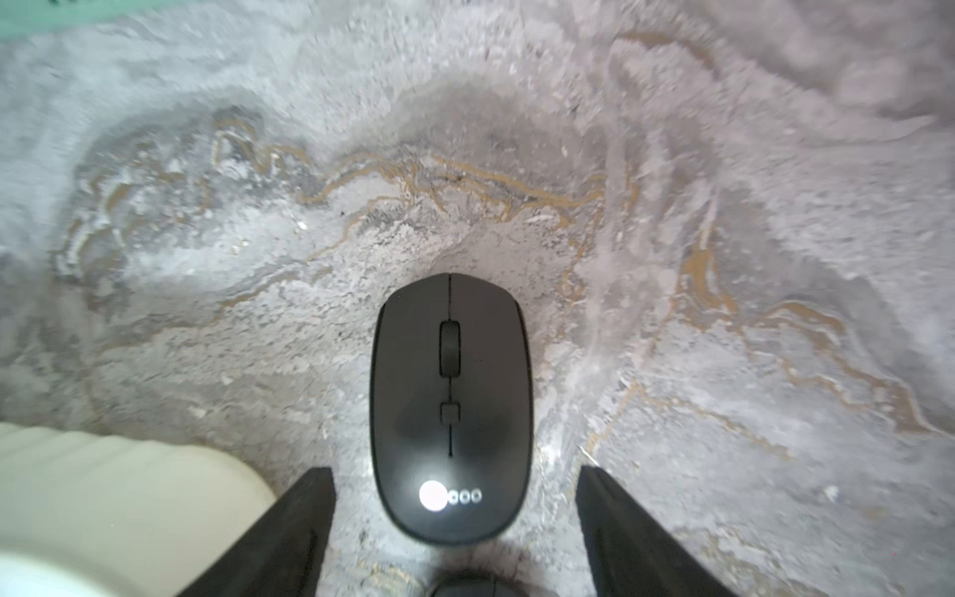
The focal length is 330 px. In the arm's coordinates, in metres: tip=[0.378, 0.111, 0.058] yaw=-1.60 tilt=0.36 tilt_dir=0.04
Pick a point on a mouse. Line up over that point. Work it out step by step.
Mouse: at (452, 401)
Where the gripper would land: (462, 446)
Offset right in the image: about -0.003 m
Offset up in the image: about 0.014 m
Image right, in the arm's axes = (cos(yaw), sin(yaw)) = (cos(-1.60), sin(-1.60)) = (-0.029, -1.000)
Image up, in the arm's axes = (-sin(yaw), cos(yaw)) = (1.000, -0.029)
Move = offset right * image right + offset up * image up = -0.003 * (-0.029, -1.000) + 0.014 * (1.000, -0.029) = (0.014, 0.003) m
New position = tip + move = (0.378, 0.111) + (0.014, 0.003) = (0.392, 0.114) m
Distance to move = sqrt(0.014^2 + 0.003^2) = 0.014 m
Already lined up (within 0.02 m)? 0.014 < 0.02, so yes
